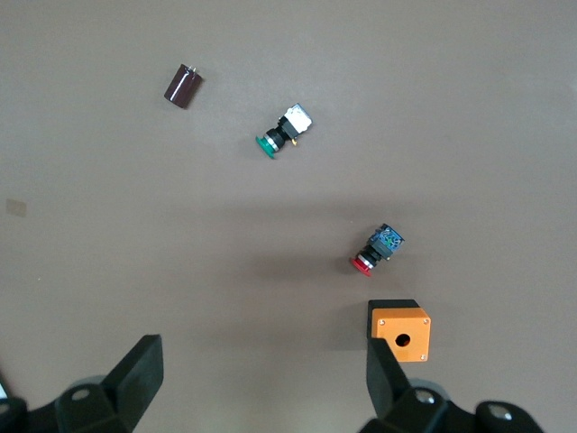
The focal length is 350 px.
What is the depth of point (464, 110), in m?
0.50
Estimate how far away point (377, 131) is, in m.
0.51
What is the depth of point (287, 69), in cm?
48.6
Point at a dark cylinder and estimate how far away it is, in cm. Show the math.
Location: (185, 83)
Edges: (174, 102), (193, 70)
Span in the image = √((193 - 174)² + (102 - 70)²) = 37 px
True span ≈ 5.1 cm
Distance = focal length · true span / span in the image = 350 · 5.1 / 37 = 48.2 cm
